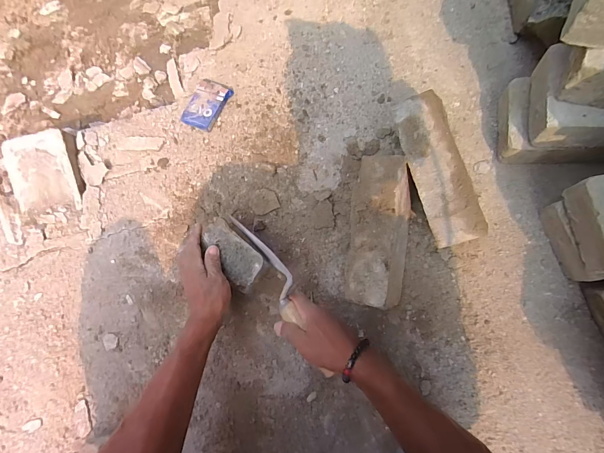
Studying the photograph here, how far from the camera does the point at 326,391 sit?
50.6 cm

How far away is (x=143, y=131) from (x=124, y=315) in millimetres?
332

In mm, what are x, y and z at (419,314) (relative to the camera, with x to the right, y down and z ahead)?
(186, 139, 511)

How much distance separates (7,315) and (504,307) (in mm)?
785

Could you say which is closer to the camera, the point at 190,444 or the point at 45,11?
the point at 190,444

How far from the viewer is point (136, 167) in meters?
0.594

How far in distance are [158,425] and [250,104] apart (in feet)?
1.714

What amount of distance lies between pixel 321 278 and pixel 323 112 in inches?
11.95

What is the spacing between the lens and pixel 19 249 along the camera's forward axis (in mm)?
558

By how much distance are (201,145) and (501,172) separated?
50.7 cm

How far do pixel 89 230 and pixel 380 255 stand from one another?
1.634 feet

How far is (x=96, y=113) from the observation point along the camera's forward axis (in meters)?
0.691

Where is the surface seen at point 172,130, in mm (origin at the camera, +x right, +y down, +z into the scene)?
(-242, -180, 605)

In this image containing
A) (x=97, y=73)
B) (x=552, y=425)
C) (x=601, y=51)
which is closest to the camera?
(x=601, y=51)

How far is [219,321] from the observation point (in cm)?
42.8

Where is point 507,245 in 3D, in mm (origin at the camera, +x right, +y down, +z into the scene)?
(304, 29, 478)

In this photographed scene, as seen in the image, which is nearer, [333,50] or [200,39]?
[333,50]

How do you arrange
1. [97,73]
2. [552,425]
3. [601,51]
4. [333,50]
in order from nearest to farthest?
1. [601,51]
2. [552,425]
3. [333,50]
4. [97,73]

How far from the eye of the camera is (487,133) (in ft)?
1.642

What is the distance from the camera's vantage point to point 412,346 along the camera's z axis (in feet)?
1.655

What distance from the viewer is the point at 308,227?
566 millimetres

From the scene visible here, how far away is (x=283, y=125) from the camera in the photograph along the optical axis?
0.603 m
